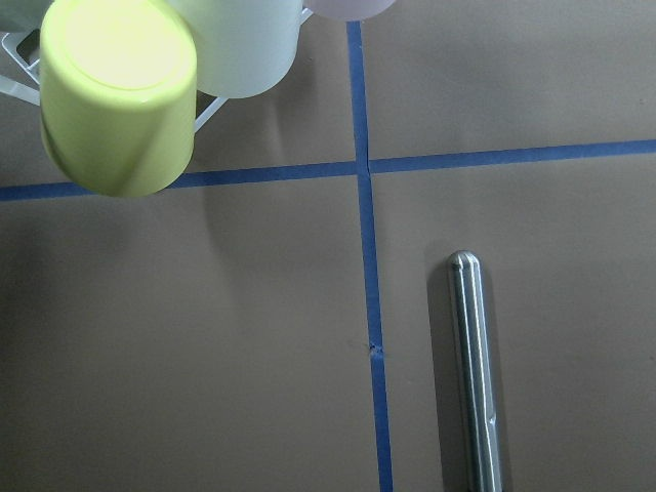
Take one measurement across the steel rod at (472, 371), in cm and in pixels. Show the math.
Actual size: about 2.1 cm
Endpoints: (461, 373), (491, 370)
Size in the image = sqrt((491 - 461)^2 + (373 - 370)^2) = 30 px
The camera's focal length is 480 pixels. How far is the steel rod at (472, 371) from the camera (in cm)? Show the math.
Distance = focal length * actual size / size in the image = 480 * 2.1 / 30 = 33.6 cm
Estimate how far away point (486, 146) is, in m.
0.340
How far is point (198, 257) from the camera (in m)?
0.338
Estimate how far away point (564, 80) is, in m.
0.339
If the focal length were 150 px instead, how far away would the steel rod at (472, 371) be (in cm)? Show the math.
Distance = focal length * actual size / size in the image = 150 * 2.1 / 30 = 10.5 cm
